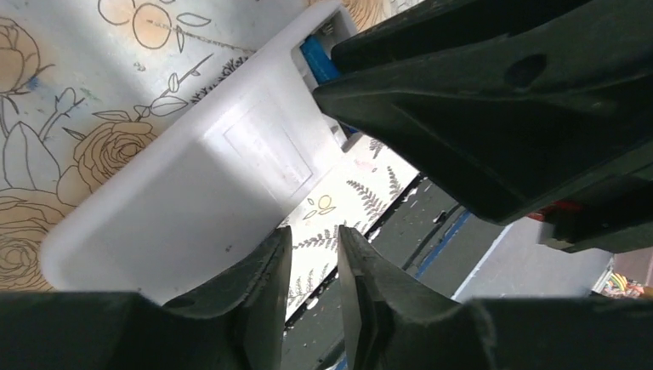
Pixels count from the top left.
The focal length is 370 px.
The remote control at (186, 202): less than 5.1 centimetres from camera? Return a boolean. False
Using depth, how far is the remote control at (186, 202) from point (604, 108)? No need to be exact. Roughly 11 centimetres
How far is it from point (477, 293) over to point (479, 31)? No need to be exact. Roughly 27 centimetres
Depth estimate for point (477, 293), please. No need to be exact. Roughly 32 centimetres
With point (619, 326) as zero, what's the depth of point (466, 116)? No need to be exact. Roughly 7 centimetres
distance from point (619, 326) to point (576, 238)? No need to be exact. Roughly 9 centimetres
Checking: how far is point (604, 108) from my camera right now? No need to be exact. Roughly 7 centimetres
